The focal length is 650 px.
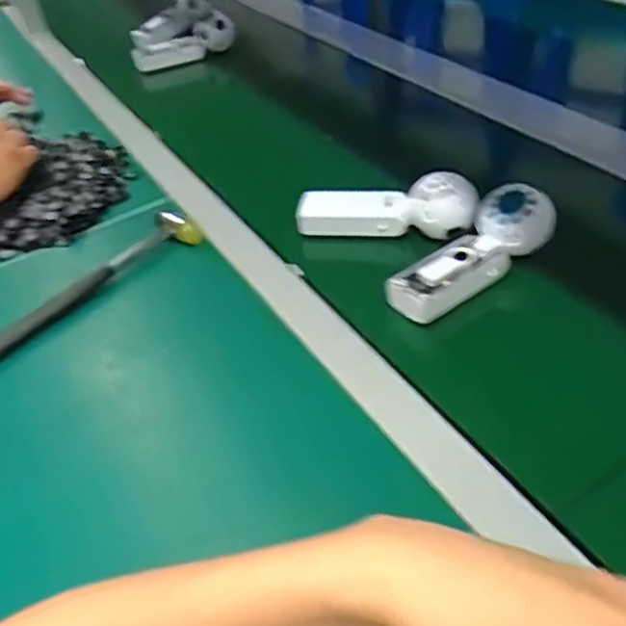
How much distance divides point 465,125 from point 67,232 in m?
1.053

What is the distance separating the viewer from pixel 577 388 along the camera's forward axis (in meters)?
0.662

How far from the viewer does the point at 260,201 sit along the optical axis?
127.3 centimetres

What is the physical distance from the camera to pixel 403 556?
0.244m

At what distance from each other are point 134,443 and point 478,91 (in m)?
1.129

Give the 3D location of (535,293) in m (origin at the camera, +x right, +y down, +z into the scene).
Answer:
(0.216, -0.019, 0.630)

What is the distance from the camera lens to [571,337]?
0.648m

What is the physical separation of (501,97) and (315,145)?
0.435 metres

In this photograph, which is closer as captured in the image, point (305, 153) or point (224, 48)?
point (224, 48)

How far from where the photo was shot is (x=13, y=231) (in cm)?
72.9

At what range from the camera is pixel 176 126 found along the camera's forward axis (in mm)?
1166

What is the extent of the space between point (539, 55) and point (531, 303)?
984 mm

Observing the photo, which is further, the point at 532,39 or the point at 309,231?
the point at 532,39

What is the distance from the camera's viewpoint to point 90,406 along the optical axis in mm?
542

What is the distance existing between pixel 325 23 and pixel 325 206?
1.134 meters

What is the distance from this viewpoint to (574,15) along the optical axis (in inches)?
52.17

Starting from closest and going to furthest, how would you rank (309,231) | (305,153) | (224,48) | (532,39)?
(309,231), (224,48), (305,153), (532,39)

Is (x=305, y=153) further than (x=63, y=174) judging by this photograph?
Yes

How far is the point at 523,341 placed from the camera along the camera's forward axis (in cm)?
66.2

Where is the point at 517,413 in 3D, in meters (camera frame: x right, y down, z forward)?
(0.218, 0.107, 0.691)

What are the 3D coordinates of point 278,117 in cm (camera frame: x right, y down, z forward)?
(-6.3, -35.7, 119.0)

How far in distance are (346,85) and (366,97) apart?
6.5 cm

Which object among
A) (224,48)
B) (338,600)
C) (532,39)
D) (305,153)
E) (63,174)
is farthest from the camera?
(532,39)
